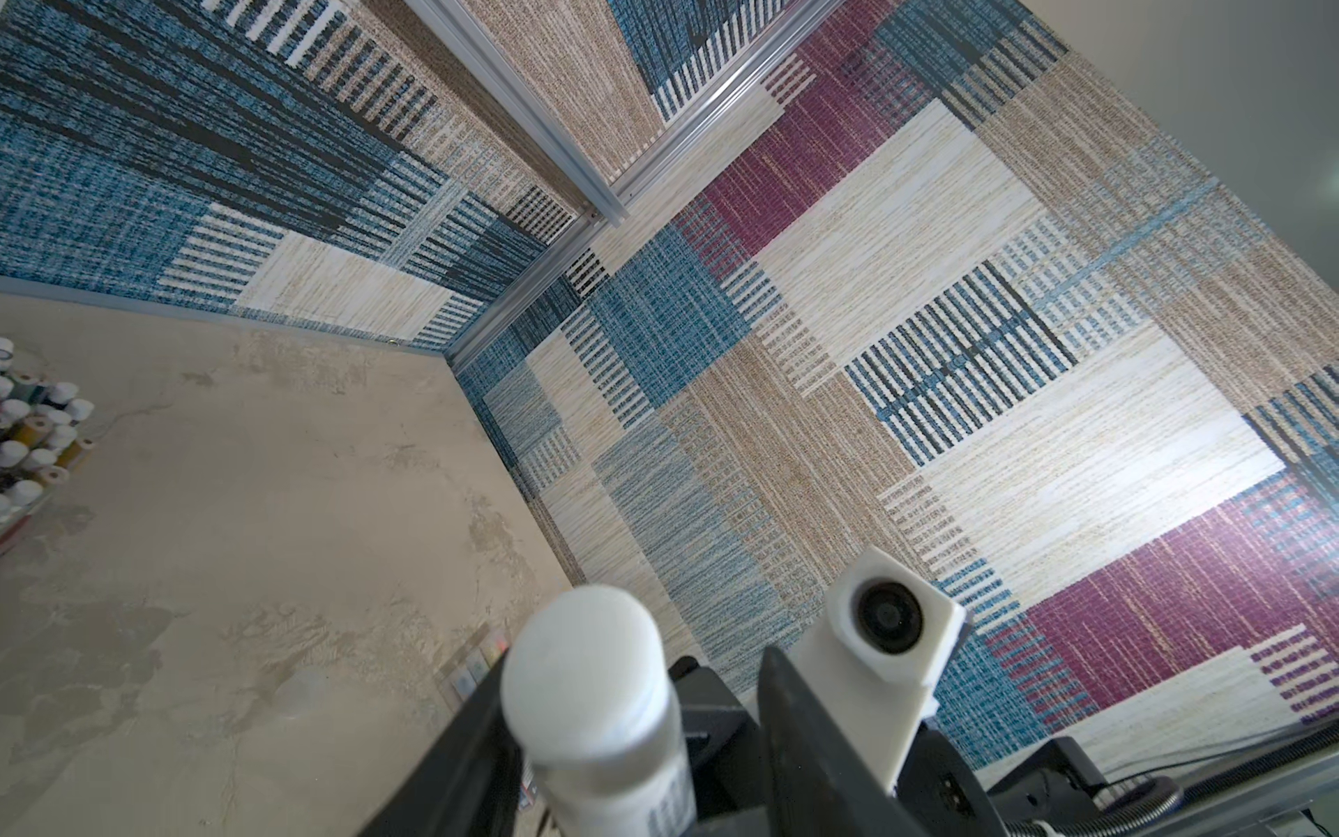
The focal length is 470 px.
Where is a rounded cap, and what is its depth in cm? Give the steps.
Location: (583, 675)
Endpoints: (501, 691), (663, 657)
Size in pixels = sqrt((663 - 501)**2 + (691 - 657)**2) = 166 px
True size ~ 2.3 cm
Distance from the camera = focal length * true size / size in pixels = 470 * 2.3 / 166 = 6.5 cm
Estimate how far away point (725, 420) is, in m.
0.715
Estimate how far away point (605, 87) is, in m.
0.593
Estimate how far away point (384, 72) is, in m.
0.438
